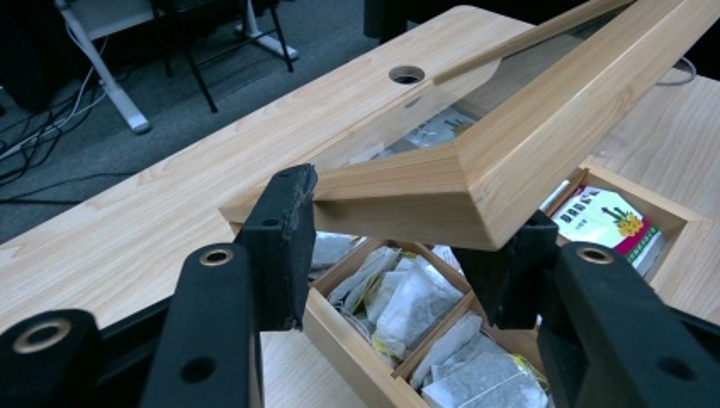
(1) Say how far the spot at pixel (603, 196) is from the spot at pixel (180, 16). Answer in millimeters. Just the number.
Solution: 1757
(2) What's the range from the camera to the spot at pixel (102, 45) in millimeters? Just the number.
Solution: 1712
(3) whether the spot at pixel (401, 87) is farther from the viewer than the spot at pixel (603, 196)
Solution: yep
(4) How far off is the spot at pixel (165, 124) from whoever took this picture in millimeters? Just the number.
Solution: 1570
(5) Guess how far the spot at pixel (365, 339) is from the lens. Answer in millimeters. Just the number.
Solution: 202
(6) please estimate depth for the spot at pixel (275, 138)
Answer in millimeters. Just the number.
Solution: 426
